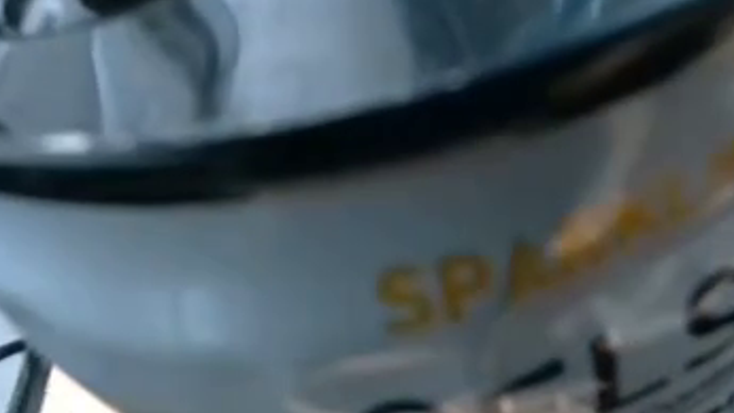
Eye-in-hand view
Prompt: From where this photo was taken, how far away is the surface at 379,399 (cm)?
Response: 5.0 centimeters

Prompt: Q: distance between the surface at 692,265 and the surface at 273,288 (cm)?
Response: 3.1 centimeters

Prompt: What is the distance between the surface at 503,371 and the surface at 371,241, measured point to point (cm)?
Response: 1.4 centimeters

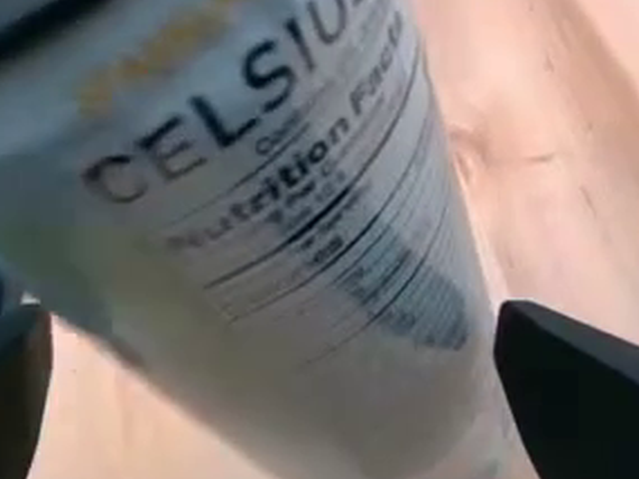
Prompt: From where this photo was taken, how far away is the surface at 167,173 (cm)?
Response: 6.3 centimeters

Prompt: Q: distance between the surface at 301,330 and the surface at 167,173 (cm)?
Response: 3.2 centimeters

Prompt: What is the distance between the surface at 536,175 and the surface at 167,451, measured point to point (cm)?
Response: 13.1 centimeters

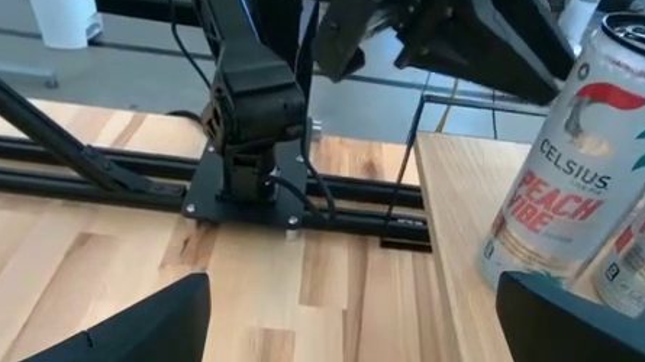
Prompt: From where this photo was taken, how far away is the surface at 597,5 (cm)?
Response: 319.9 centimeters

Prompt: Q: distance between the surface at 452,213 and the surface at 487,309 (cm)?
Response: 8.4 centimeters

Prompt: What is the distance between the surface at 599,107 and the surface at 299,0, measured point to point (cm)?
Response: 70.6 centimeters

